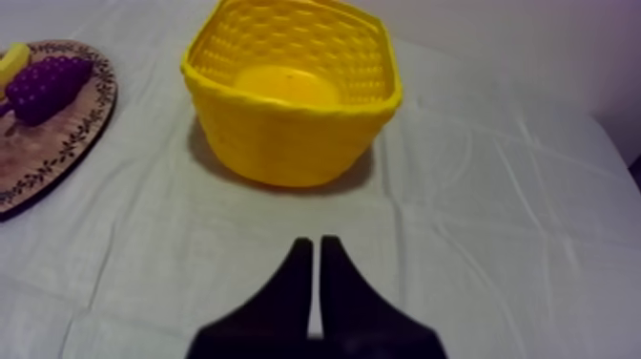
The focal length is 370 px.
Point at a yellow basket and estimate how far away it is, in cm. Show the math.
Position in the image: (285, 143)
Edge pixels: (191, 94), (403, 94)
Size in pixels = 403 - 191 = 212 px
Real size ≈ 16.6 cm
Distance from the camera = focal length * real size / size in pixels = 370 * 16.6 / 212 = 29.0 cm
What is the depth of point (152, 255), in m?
0.260
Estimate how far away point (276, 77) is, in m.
0.438
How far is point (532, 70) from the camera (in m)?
0.638
